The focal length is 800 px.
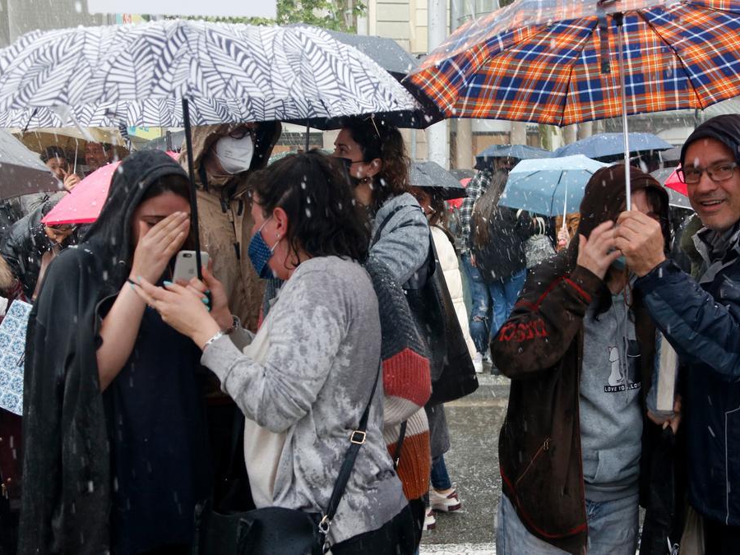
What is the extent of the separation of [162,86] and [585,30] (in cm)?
184

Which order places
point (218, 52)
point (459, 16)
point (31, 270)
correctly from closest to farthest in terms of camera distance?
point (218, 52)
point (31, 270)
point (459, 16)

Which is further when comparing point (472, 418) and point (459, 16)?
point (459, 16)

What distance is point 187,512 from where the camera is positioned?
102 inches

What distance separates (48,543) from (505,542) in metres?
1.59

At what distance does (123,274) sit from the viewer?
253 centimetres

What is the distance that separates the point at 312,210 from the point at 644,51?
73.1 inches

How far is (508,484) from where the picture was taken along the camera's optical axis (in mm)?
2925

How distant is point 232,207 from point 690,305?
6.17 feet

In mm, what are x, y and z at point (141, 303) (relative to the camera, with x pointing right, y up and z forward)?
(-685, -79, 2433)

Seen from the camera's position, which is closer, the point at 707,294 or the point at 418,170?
the point at 707,294

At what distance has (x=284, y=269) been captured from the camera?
2460 millimetres

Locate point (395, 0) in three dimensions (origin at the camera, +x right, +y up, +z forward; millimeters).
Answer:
(905, 9948, 28736)

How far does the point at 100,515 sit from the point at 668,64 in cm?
286

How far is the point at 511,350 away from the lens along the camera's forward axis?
8.93 ft

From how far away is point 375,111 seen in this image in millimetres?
2556

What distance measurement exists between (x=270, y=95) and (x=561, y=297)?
1165 mm

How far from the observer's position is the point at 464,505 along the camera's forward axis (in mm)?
5543

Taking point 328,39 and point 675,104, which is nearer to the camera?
point 328,39

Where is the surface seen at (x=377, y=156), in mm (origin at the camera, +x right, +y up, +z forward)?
(35, 530, 3513)

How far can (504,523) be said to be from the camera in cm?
302

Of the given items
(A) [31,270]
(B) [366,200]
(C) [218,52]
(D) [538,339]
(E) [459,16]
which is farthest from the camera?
(E) [459,16]

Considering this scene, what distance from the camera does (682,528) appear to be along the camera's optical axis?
9.43ft
